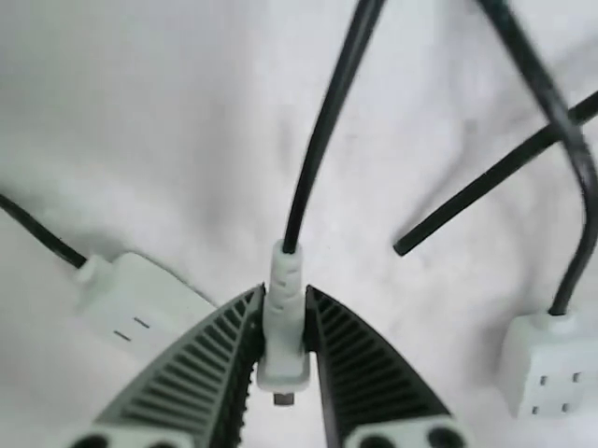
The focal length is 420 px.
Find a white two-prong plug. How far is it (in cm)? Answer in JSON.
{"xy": [282, 337], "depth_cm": 11.5}
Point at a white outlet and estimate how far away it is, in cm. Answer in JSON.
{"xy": [135, 313], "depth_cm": 15.5}
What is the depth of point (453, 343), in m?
0.18
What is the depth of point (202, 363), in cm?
9.4
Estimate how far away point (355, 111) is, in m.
0.12
